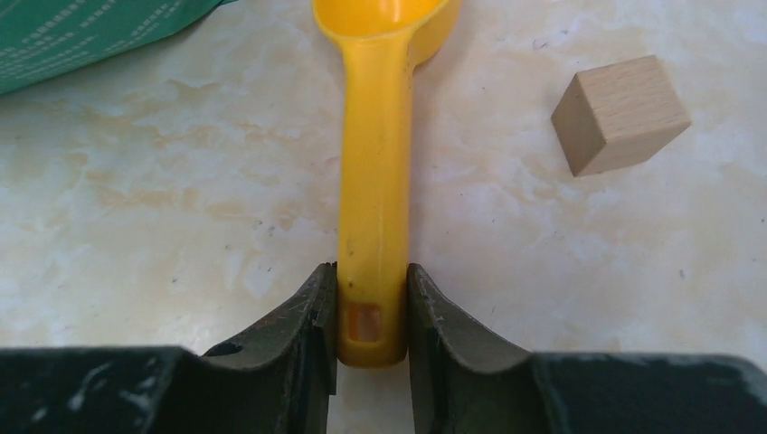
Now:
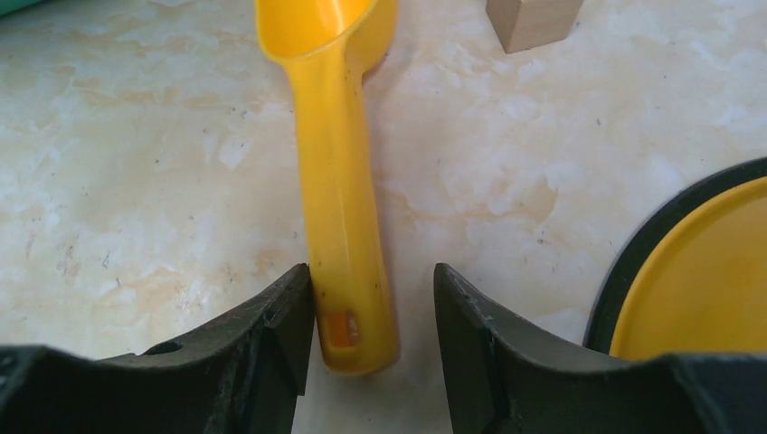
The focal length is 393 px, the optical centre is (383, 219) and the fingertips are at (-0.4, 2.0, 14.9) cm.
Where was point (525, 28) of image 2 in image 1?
[604, 160]
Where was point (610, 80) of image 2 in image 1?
[695, 219]
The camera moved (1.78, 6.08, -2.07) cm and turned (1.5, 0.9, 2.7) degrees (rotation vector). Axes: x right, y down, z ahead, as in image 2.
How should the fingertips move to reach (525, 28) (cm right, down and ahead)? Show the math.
In image 1: (604, 160)
Lens distortion: small
With the camera's turn undone = (604, 160) rotated by (-1.5, -0.9, -2.7) degrees = (592, 161)
Shift in y = 161 − 28 = 133 px
Pixels from centre = 161 − 219 = -58 px
Depth = (focal length × move down − pixels from centre × move ahead) / shift = (393 × 6.08 − (-58) × (-2.07)) / 133 = (2389.44 − 120.06) / 133 = 2269.38 / 133 = 17.1 cm
Right of the camera ≈ 6.3 cm
Down from the camera ≈ -8.4 cm
From the fingertips = (right, down, depth) − fingertips = (6.3, -8.4, 17.1) − (-0.4, 2.0, 14.9) = (6.7, -10.4, 2.2) cm
Would closing now pinch that exact spot? no
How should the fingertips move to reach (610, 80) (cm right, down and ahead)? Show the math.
In image 1: (695, 219)
Lens distortion: small
With the camera's turn undone = (695, 219) rotated by (-1.5, -0.9, -2.7) degrees = (685, 215)
Shift in y = 215 − 80 = 135 px
Pixels from centre = 215 − 219 = -4 px
Depth = (focal length × move down − pixels from centre × move ahead) / shift = (393 × 6.08 − (-4) × (-2.07)) / 135 = (2389.44 − 8.28) / 135 = 2381.16 / 135 = 17.6 cm
Right of the camera ≈ 10.3 cm
Down from the camera ≈ -6.3 cm
From the fingertips = (right, down, depth) − fingertips = (10.3, -6.3, 17.6) − (-0.4, 2.0, 14.9) = (10.7, -8.3, 2.7) cm
Would closing now pinch that exact spot? no
